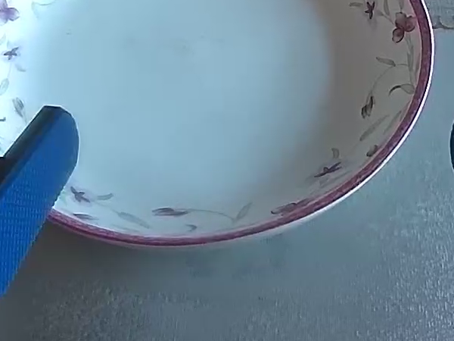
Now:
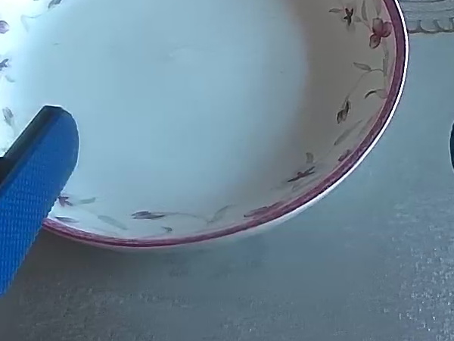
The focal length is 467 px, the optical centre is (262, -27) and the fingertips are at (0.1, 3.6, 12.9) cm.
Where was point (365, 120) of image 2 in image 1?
[392, 114]
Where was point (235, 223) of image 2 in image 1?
[262, 220]
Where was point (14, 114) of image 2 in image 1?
[25, 105]
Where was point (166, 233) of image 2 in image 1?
[189, 232]
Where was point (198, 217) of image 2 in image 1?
[223, 215]
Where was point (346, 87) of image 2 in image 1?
[369, 82]
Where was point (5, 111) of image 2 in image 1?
[16, 102]
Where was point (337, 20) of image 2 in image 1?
[359, 13]
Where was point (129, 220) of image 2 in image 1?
[151, 217]
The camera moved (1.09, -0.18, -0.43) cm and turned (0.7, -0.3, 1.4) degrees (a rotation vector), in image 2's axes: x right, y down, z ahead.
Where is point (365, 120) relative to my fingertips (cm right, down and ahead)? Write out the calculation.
Same point in image 1: (392, 114)
Lens distortion: large, but it has little effect on this depth
With the camera's turn undone = (392, 114) rotated by (-0.7, 0.3, -1.4) degrees = (399, 117)
Shift in x = 399 − 365 = 34 px
Pixels from centre = 399 − 262 = 137 px
Depth = (focal length × move right − pixels from centre × move ahead) / shift = (467 × 1.09 − 137 × (-0.43)) / 34 = (509.03 − (-58.91)) / 34 = 567.94 / 34 = 16.7 cm
Right of the camera ≈ 3.9 cm
Down from the camera ≈ 5.5 cm
Offset = (right, down, depth) − fingertips = (3.9, 5.5, 16.7) − (0.1, 3.6, 12.9) = (3.8, 1.9, 3.8) cm
Is that point where the fingertips would close? no
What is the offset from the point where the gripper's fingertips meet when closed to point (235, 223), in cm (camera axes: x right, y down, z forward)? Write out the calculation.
Same point in image 1: (262, 220)
Lens distortion: too large to triangulate
Estimated depth ≈ 12.6 cm
Right of the camera ≈ -0.8 cm
Down from the camera ≈ 7.5 cm
Offset = (right, down, depth) − fingertips = (-0.8, 7.5, 12.6) − (0.1, 3.6, 12.9) = (-0.9, 3.9, -0.3) cm
Is that point where the fingertips would close? no
